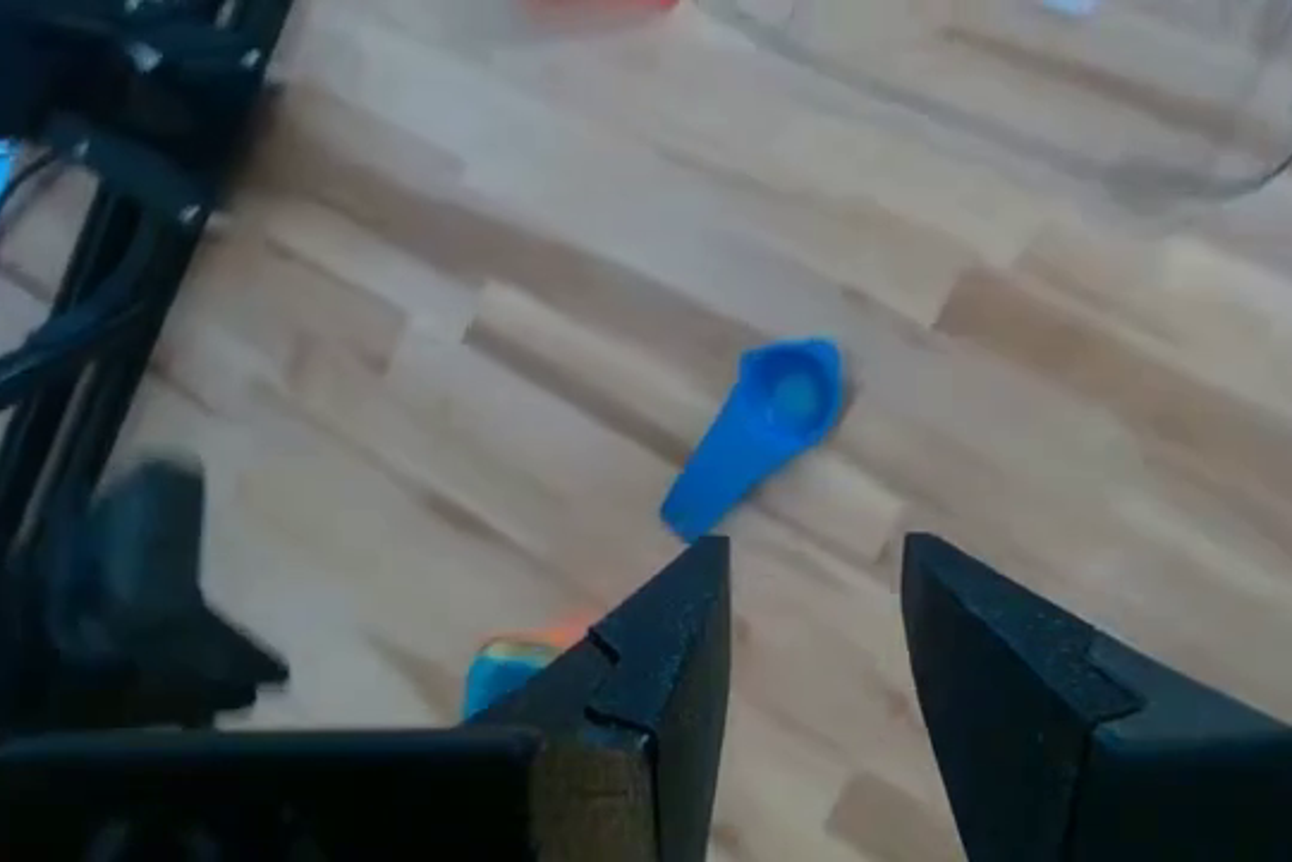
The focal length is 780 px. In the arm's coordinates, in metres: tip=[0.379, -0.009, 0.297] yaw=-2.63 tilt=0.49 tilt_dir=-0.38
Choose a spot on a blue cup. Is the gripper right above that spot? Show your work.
Blue cup: pixel (750, 436)
Going straight down, the gripper lands at: (961, 476)
Offset right in the picture: about -0.105 m
Offset up in the picture: about 0.020 m
Picture right, in the arm's axes = (cos(yaw), sin(yaw)) = (cos(-2.63), sin(-2.63)) = (-0.872, -0.490)
Picture up, in the arm's axes = (-sin(yaw), cos(yaw)) = (0.490, -0.872)
Move = offset right * picture right + offset up * picture up = -0.105 * (-0.872, -0.490) + 0.020 * (0.490, -0.872) = (0.101, 0.034) m
Target = tip + move = (0.379, -0.009) + (0.101, 0.034) = (0.480, 0.025) m
Distance to move = sqrt(0.101^2 + 0.034^2) = 0.107 m
Lined up (within 0.02 m)? 0.107 >= 0.02, so no
